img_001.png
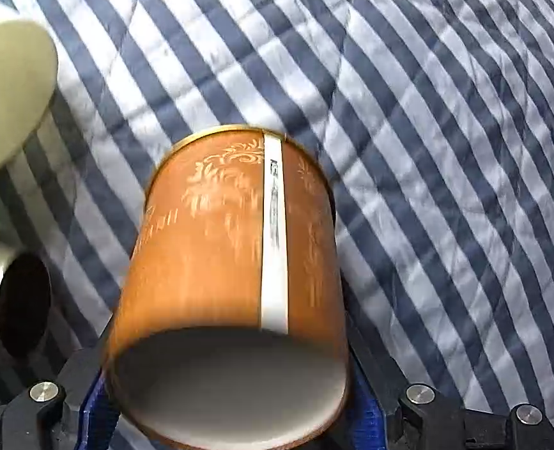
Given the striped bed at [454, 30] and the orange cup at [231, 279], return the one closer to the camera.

the orange cup

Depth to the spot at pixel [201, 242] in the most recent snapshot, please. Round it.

9 cm

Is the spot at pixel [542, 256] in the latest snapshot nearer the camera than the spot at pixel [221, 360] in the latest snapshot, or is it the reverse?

the spot at pixel [221, 360] in the latest snapshot

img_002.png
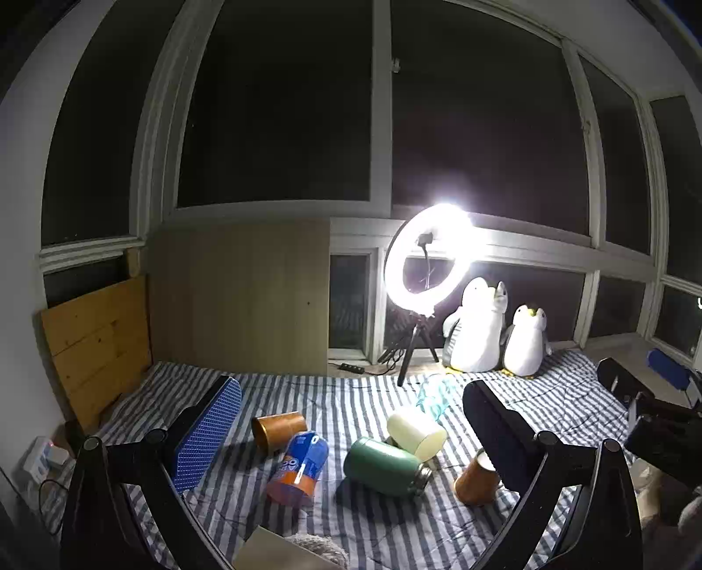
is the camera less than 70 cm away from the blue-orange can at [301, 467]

yep

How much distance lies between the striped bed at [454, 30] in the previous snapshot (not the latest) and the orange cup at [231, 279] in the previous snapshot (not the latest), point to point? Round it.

18 cm

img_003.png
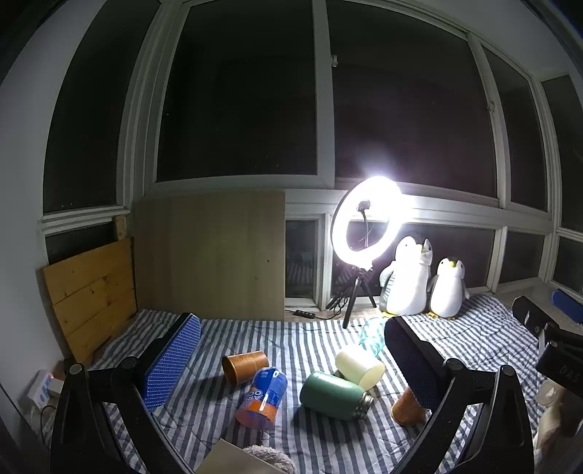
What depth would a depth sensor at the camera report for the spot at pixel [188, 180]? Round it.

70 cm

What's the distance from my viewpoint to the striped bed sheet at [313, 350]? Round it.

54 cm

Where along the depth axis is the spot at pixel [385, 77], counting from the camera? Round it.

64 cm

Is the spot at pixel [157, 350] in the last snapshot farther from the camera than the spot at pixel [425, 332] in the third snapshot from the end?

nope

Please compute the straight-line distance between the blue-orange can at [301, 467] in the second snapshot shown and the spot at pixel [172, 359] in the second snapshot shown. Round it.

58 cm

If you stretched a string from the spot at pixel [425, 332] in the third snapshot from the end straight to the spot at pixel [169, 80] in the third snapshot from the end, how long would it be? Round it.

17 cm

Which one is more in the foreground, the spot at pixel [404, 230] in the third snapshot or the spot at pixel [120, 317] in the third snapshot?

the spot at pixel [120, 317] in the third snapshot

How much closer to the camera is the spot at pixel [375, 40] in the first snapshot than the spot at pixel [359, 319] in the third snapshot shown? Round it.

51 cm

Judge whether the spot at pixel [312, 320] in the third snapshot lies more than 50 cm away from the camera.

yep

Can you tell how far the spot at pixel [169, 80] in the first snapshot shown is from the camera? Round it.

16 cm

